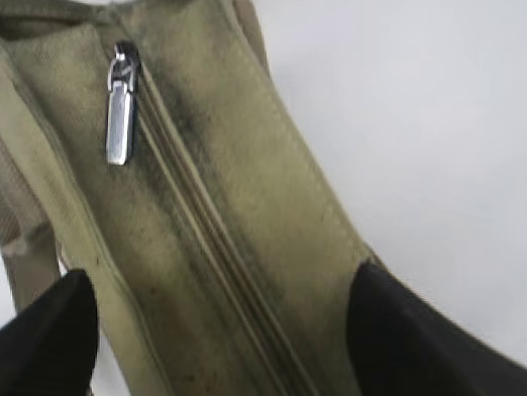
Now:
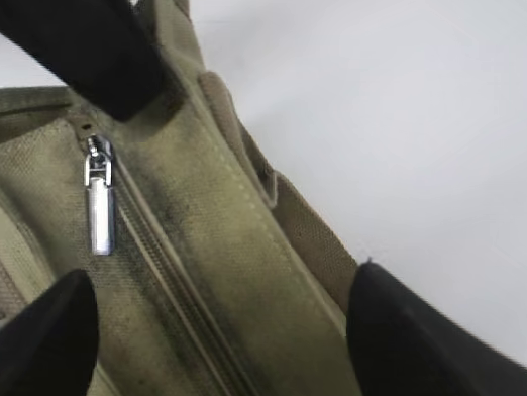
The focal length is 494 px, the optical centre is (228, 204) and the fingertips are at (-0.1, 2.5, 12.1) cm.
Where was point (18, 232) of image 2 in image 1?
[39, 129]
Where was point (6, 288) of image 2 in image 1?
[19, 189]
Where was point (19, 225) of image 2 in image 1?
[41, 122]
